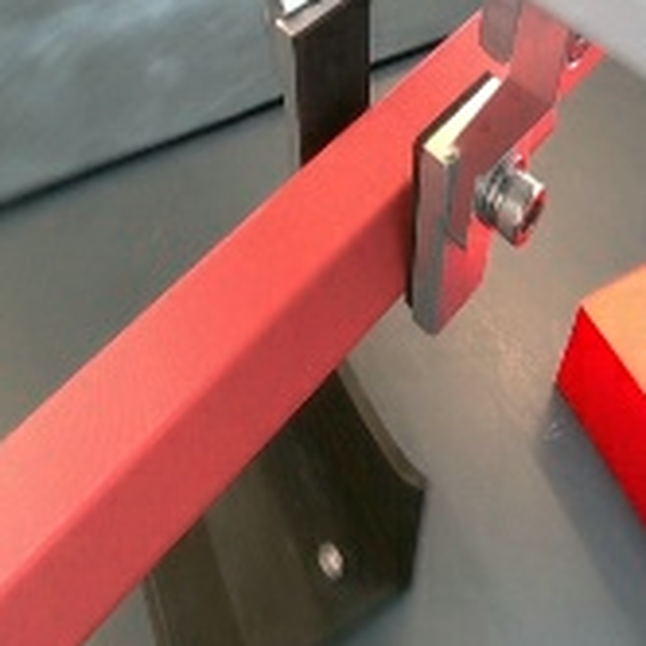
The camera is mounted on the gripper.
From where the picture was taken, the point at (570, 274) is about 368 mm away.
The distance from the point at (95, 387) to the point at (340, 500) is 188 mm.
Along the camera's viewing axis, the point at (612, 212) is 393 mm out.
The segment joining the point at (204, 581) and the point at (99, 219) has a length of 216 mm.
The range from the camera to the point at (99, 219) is 404 mm.
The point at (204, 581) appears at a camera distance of 264 mm.
